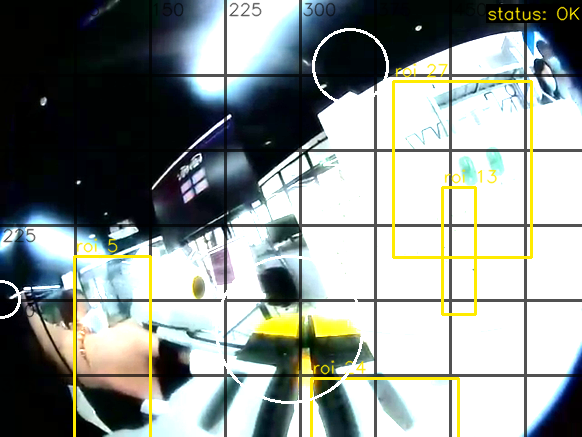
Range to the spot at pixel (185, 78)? 4.1 feet
